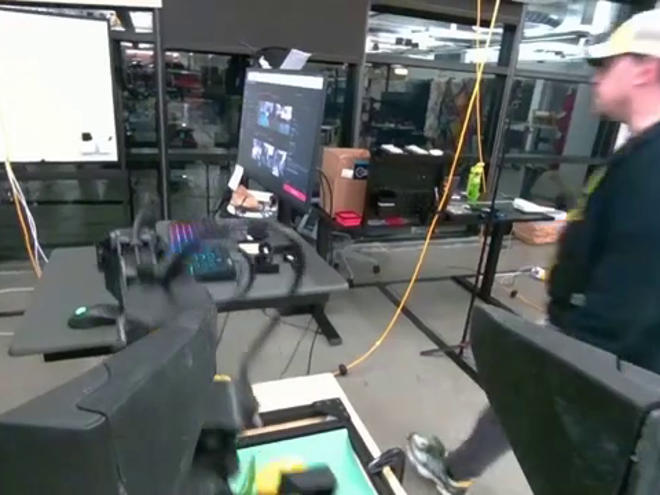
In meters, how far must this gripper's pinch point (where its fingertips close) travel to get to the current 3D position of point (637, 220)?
1.052

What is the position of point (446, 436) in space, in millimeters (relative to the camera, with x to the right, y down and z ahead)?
(527, 861, 2050)

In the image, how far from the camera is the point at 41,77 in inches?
103.04

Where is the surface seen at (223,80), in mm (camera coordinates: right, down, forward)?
(-836, -1309, 3454)

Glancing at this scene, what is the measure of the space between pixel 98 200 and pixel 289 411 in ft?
9.787

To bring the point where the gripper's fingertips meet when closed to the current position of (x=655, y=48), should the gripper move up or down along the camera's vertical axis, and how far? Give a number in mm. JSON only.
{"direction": "up", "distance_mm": 457}

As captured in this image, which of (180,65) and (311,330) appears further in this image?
(180,65)

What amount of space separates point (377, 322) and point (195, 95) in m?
2.205

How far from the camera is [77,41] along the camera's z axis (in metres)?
2.642

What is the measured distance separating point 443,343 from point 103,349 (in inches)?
86.86

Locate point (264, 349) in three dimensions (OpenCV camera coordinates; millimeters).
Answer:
(-377, 588, 2555)

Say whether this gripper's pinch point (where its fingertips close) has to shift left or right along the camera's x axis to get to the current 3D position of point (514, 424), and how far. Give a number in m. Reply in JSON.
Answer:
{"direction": "right", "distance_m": 0.031}

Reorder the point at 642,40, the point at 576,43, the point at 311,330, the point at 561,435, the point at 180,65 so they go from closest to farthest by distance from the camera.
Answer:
the point at 561,435, the point at 642,40, the point at 311,330, the point at 180,65, the point at 576,43

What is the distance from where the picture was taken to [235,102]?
3.529m

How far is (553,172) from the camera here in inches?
198.46

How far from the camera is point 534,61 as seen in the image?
4.517 meters

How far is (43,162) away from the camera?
2.803m

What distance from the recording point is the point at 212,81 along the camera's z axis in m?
3.433

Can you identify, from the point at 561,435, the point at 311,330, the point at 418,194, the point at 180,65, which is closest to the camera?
the point at 561,435

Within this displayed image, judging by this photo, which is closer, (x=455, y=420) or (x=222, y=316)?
(x=455, y=420)

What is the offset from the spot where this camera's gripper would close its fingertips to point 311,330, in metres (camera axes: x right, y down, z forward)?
(-0.124, 0.502, 2.690)

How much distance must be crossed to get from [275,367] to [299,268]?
1337mm

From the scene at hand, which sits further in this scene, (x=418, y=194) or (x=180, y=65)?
(x=180, y=65)

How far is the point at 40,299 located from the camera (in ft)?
3.618

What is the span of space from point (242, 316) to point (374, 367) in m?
0.913

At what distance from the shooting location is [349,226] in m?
2.434

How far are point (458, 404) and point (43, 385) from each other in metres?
2.052
